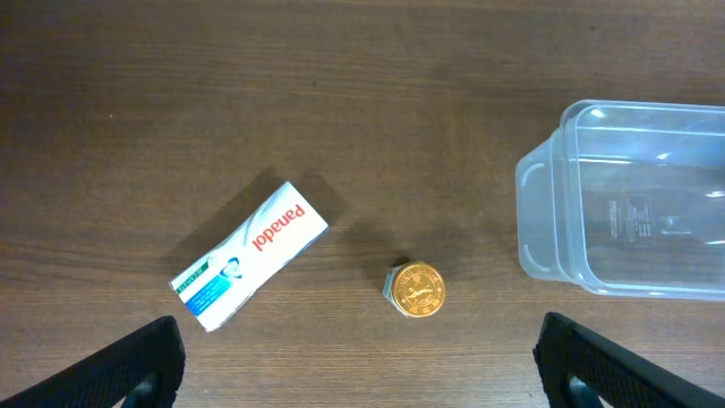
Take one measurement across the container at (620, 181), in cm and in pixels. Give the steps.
Real size ~ 13.2 cm
Edge pixels: (617, 295), (626, 102)
Apparent size = sqrt((626 - 617)**2 + (295 - 102)**2) = 193 px
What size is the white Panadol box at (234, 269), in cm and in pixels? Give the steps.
Real size ~ 11.9 cm
Edge pixels: (189, 309), (309, 205)
Apparent size = sqrt((309 - 189)**2 + (309 - 205)**2) = 159 px
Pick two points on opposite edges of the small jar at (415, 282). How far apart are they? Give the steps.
Real size ~ 3.9 cm
Edge pixels: (415, 262), (415, 316)
Apparent size = 316 - 262 = 54 px
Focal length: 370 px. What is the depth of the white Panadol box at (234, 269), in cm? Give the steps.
Distance = focal length * real size / apparent size = 370 * 11.9 / 159 = 27.7 cm
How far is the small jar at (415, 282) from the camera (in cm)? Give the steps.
Distance = focal length * real size / apparent size = 370 * 3.9 / 54 = 26.7 cm
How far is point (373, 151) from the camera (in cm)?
34.1
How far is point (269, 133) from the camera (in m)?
0.34
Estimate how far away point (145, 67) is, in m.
0.34
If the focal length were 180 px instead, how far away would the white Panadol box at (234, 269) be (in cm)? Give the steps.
Distance = focal length * real size / apparent size = 180 * 11.9 / 159 = 13.5 cm
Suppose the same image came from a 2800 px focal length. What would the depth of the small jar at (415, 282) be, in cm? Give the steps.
Distance = focal length * real size / apparent size = 2800 * 3.9 / 54 = 202.2 cm
